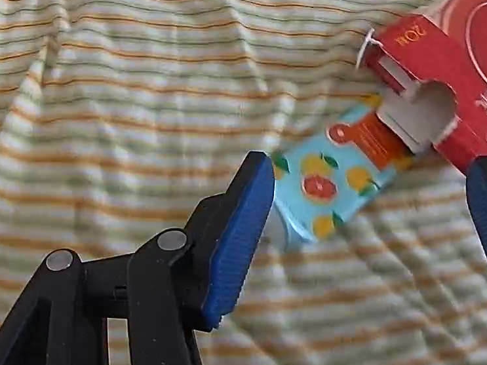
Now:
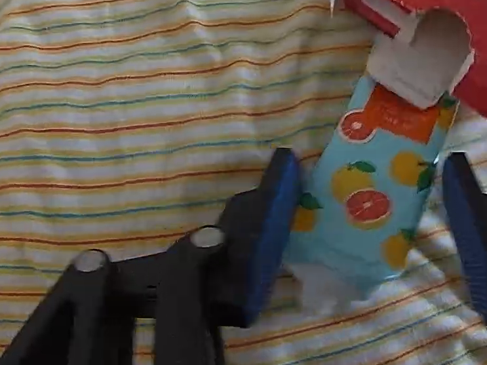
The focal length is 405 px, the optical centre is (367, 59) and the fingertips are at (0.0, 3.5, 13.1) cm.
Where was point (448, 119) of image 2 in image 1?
[408, 163]
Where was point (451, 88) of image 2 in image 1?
[436, 142]
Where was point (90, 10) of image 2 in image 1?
[160, 30]
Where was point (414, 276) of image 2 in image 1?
[391, 274]
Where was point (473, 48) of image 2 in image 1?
[457, 115]
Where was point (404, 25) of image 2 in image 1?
[409, 87]
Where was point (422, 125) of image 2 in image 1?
[386, 159]
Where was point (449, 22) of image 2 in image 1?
[442, 92]
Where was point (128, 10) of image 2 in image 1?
[193, 37]
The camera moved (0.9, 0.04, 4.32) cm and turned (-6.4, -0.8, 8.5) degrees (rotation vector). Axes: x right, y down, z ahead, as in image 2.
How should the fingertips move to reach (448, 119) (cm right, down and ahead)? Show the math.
Same point in image 1: (408, 163)
Lens distortion: too large to triangulate
Estimated depth ≈ 12.9 cm
Right of the camera = (x - centre x) · depth / focal length = (448 - 367) · 12.9 / 405 = 2.6 cm
Down from the camera = (y - centre y) · depth / focal length = (119 - 59) · 12.9 / 405 = 1.9 cm
Offset = (right, down, depth) - fingertips = (2.6, 1.9, 12.9) - (0.0, 3.5, 13.1) = (2.6, -1.6, -0.2) cm
Between the fingers? maybe
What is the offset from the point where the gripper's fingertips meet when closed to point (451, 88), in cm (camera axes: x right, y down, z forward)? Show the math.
Same point in image 1: (436, 142)
Lens distortion: small
With the camera's turn undone = (436, 142) rotated by (6.4, 0.8, -8.5) degrees = (449, 85)
Disparity in y = 85 - 88 = -3 px, too small to triangulate
Estimated depth ≈ 12.8 cm
Right of the camera = (x - centre x) · depth / focal length = (451 - 367) · 12.8 / 405 = 2.7 cm
Down from the camera = (y - centre y) · depth / focal length = (88 - 59) · 12.8 / 405 = 0.9 cm
Offset = (right, down, depth) - fingertips = (2.7, 0.9, 12.8) - (0.0, 3.5, 13.1) = (2.7, -2.6, -0.3) cm
Between the fingers? no
